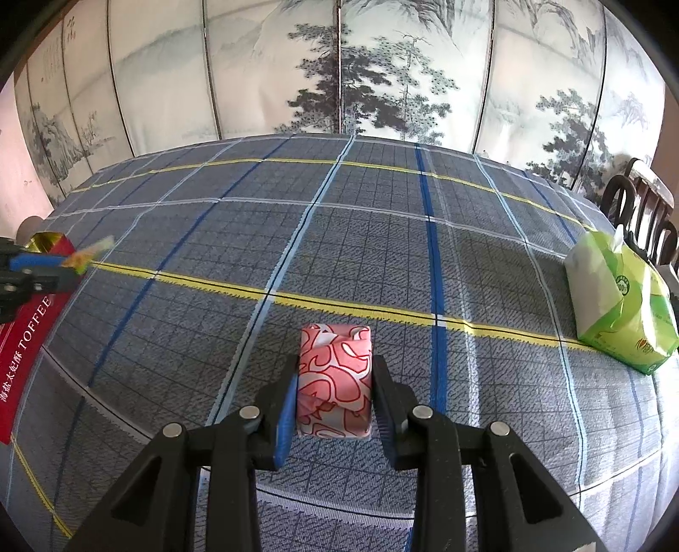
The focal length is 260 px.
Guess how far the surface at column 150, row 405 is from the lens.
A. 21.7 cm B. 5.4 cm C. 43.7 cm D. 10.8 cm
D
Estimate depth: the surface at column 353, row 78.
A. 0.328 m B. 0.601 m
B
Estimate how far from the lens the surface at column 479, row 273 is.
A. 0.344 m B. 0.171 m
B
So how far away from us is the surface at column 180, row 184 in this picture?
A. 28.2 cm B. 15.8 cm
A
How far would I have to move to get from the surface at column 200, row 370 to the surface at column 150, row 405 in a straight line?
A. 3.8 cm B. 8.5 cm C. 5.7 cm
A
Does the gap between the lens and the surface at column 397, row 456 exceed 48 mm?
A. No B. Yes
B
